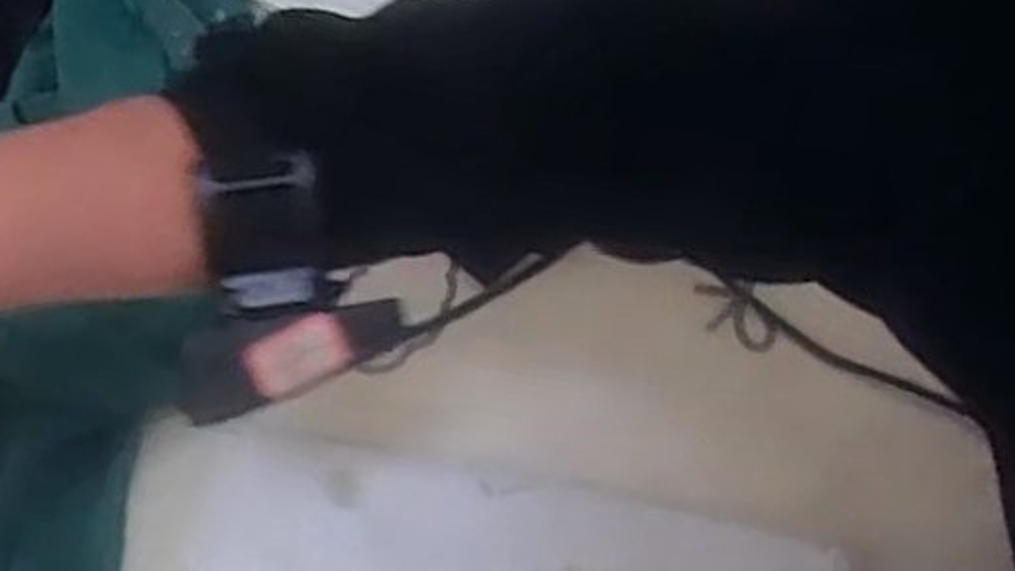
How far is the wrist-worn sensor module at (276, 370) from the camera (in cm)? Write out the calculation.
Edges: (175, 395), (403, 315)
True size ≈ 7.7 cm
Size in the image = √((403 - 175)² + (395 - 315)²) = 242 px
Focal length ≈ 1140 px
Depth = focal length × true size / size in the image = 1140 × 7.7 / 242 = 36.3 cm
